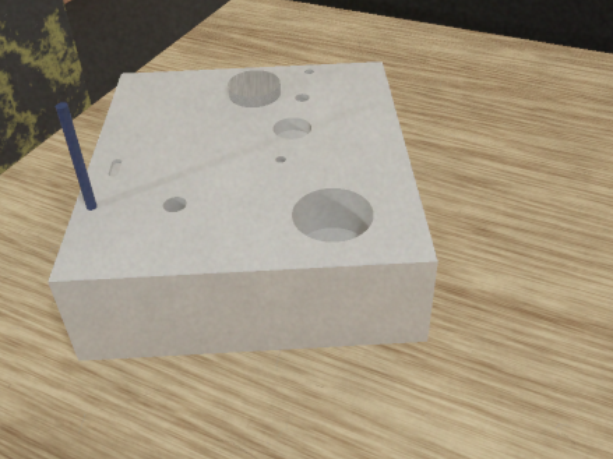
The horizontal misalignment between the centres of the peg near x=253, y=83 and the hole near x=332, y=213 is 14.2 centimetres.
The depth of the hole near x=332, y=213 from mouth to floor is 3.1 centimetres.
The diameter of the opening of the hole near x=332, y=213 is 4.6 centimetres.
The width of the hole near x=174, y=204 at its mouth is 1.4 centimetres.
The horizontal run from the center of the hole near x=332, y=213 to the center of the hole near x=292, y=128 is 9.0 centimetres.
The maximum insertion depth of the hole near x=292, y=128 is 1.0 centimetres.
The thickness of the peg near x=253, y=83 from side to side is 3.7 centimetres.
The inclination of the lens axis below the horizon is 43°.
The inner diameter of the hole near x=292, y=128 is 2.6 centimetres.
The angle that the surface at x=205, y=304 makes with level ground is 90°.
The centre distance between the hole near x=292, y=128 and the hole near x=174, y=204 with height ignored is 10.1 centimetres.
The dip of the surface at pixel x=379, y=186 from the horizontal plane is 0°.
